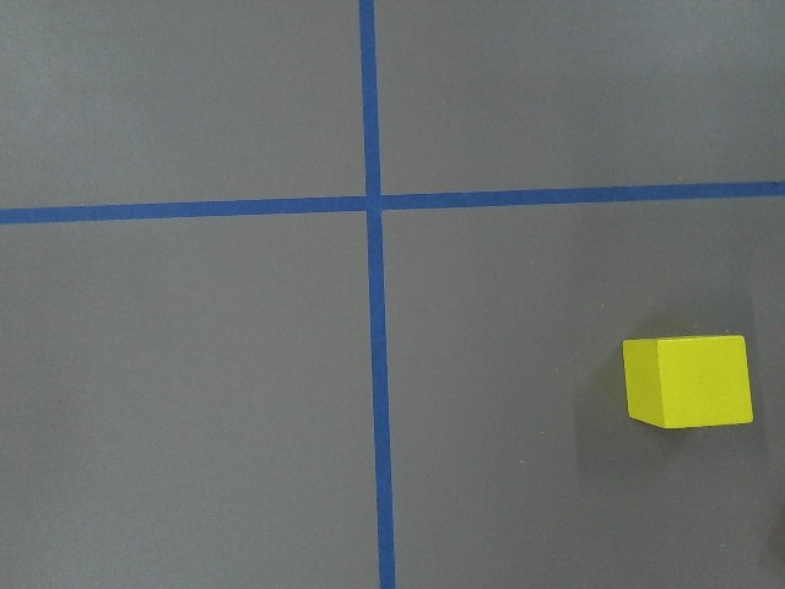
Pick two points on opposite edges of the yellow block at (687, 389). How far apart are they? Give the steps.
Real size: about 4.9 cm
Edges: (684, 337), (690, 425)
Size in the image = sqrt((690 - 684)^2 + (425 - 337)^2) = 88 px
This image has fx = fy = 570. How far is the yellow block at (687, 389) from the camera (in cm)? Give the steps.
Distance from the camera = focal length * real size / size in the image = 570 * 4.9 / 88 = 31.7 cm
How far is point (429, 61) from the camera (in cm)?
38.4
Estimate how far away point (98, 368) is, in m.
0.37
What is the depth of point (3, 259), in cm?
37.4
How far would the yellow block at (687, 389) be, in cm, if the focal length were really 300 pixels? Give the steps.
Distance from the camera = focal length * real size / size in the image = 300 * 4.9 / 88 = 16.7 cm
